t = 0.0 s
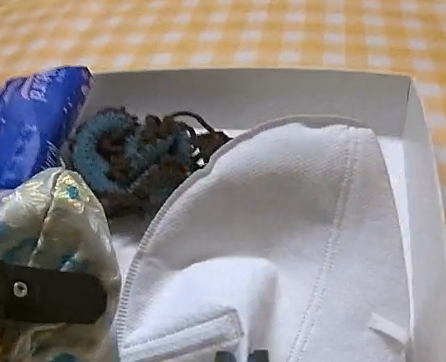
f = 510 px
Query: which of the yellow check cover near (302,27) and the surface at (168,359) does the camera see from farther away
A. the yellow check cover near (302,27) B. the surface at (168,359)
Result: A.
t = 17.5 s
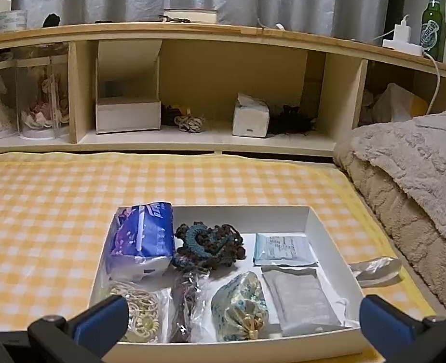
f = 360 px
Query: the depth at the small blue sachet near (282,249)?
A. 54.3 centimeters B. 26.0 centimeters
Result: A.
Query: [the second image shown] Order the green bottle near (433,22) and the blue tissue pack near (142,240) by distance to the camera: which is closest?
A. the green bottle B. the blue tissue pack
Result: B.
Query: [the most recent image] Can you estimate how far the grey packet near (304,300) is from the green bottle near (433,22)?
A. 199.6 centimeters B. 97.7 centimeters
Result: B.
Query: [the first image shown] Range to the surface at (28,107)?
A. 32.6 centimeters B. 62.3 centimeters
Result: A.
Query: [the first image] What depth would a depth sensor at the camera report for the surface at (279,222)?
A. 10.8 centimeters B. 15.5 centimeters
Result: B.
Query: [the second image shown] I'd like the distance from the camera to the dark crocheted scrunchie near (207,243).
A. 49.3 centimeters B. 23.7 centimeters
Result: A.
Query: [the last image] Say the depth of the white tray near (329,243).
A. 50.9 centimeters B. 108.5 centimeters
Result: A.
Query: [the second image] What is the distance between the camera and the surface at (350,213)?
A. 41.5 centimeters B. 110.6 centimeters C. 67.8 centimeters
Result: C.
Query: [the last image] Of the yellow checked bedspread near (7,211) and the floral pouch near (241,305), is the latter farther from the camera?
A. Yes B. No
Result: B.
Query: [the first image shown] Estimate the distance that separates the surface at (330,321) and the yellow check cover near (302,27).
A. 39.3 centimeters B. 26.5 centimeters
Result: A.
